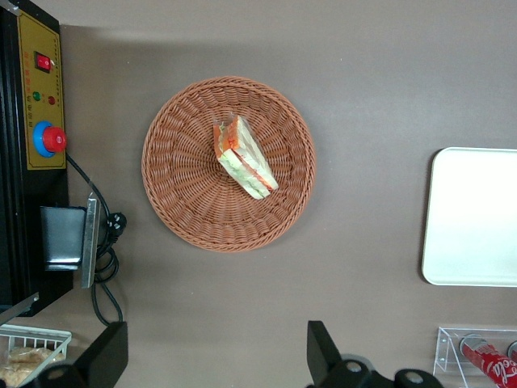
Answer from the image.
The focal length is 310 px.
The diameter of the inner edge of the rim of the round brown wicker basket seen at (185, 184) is 274mm.
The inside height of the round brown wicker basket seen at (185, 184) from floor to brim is 41mm.
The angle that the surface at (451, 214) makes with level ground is 1°.
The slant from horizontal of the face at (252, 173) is 52°.
